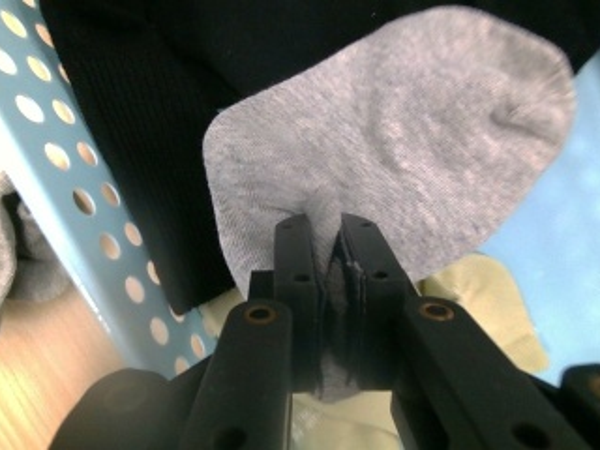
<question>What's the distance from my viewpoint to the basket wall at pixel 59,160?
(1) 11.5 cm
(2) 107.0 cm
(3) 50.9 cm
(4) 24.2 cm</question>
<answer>1</answer>
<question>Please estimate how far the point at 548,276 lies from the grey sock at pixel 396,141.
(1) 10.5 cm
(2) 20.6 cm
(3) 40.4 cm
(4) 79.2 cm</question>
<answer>1</answer>
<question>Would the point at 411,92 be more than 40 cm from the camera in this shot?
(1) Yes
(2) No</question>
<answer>2</answer>
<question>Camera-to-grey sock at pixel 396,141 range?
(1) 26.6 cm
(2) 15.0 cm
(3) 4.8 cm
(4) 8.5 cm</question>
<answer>2</answer>
